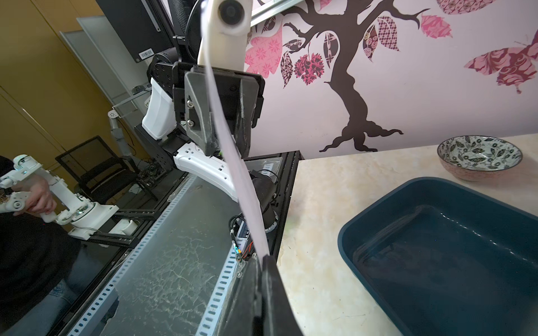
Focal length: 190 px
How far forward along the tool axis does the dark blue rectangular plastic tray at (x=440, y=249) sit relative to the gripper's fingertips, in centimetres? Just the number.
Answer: 17.0
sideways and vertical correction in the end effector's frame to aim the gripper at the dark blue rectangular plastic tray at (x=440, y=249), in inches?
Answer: 12.1 to the right, 7.3 down
